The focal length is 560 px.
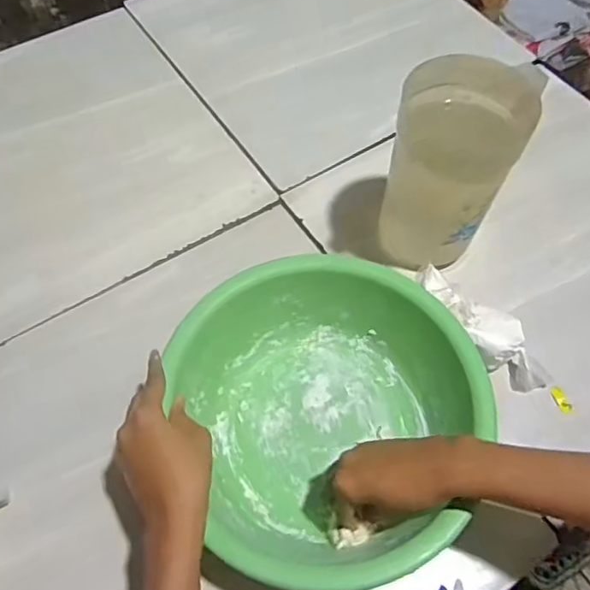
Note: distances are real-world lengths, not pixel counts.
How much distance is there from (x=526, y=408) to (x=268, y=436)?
278 mm

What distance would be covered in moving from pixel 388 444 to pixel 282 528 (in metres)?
0.147

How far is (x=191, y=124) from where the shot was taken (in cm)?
80.2

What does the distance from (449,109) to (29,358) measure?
50.7 centimetres

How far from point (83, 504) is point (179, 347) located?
6.93 inches

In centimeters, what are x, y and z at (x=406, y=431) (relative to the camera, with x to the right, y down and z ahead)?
(11.6, 14.2, 58.3)

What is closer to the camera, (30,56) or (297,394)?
(297,394)

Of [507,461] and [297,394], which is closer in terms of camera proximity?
[507,461]

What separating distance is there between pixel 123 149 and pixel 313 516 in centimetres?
54.4

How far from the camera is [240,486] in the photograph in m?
0.553

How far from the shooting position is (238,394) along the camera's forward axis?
0.601 metres

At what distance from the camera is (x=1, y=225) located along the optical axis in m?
0.694

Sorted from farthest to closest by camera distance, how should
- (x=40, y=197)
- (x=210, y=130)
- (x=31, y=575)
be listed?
1. (x=210, y=130)
2. (x=40, y=197)
3. (x=31, y=575)

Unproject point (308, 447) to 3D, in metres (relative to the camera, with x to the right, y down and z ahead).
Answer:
(0.014, 0.155, 0.571)

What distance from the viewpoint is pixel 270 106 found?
0.806m

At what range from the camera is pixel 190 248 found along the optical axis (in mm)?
698

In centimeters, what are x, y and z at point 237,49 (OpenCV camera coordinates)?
(-9.2, -39.2, 87.5)

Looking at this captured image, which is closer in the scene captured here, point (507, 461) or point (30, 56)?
point (507, 461)

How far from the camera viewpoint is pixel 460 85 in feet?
1.734

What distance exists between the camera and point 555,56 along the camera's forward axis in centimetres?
184.3

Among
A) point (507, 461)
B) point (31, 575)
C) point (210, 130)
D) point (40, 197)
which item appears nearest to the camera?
point (507, 461)

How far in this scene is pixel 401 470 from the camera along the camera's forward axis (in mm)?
441

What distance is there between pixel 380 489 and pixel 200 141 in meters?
0.547
